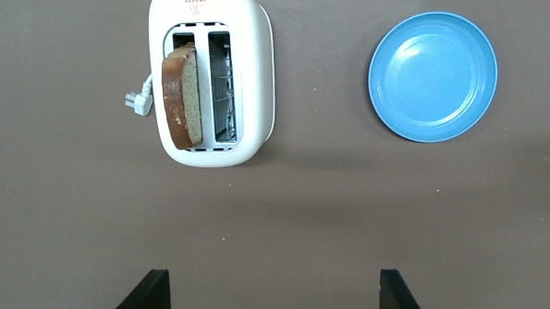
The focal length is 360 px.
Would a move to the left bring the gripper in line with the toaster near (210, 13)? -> Yes
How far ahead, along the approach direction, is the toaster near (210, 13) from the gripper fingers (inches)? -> 10 in
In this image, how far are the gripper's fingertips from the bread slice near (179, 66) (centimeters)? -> 26 cm
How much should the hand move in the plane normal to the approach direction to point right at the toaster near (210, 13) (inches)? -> Left 4 in, up 7 in
